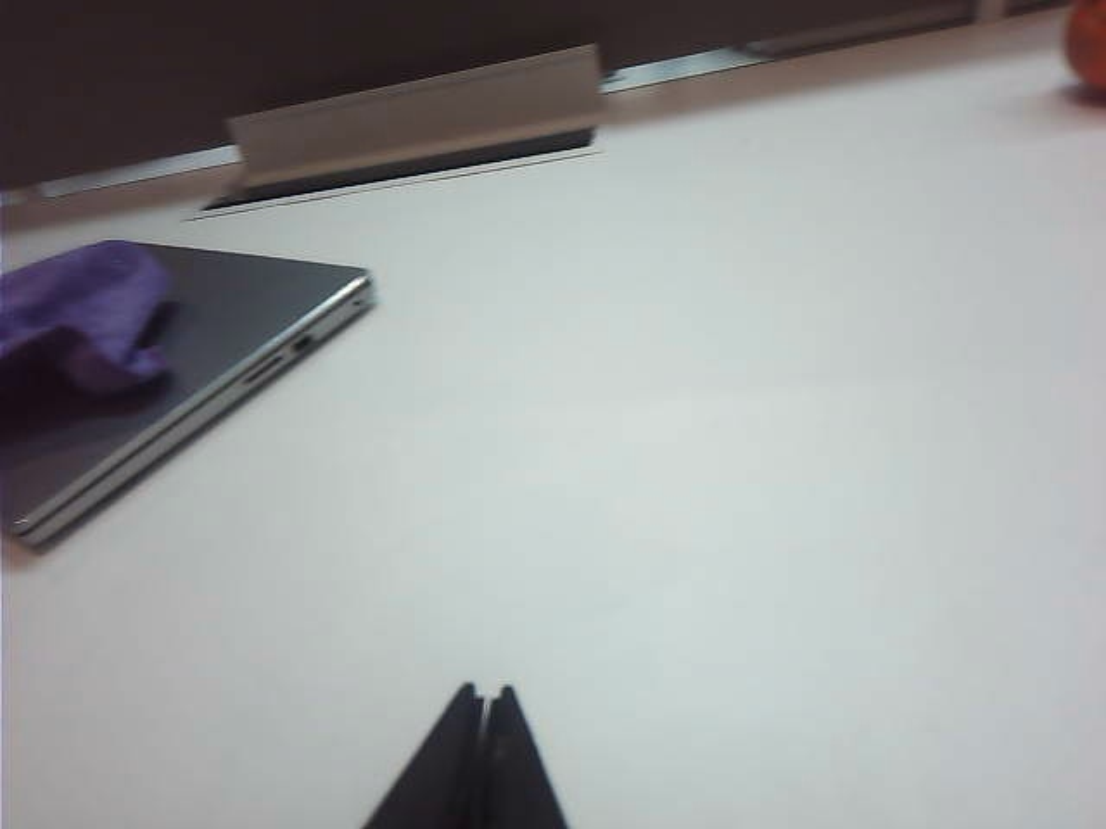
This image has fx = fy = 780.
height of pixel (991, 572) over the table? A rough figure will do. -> It's 0.00 meters up.
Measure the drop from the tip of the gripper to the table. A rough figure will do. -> The tips are 0.12 meters up.
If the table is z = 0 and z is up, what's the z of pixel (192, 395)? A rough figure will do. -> It's 0.02 meters up.
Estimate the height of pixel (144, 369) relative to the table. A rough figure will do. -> Its height is 0.03 meters.
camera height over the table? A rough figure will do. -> It's 0.21 meters up.
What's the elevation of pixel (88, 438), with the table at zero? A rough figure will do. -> It's 0.02 meters up.
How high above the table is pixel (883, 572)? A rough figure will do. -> It's 0.00 meters up.
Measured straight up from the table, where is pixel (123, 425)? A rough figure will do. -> Its height is 0.02 meters.
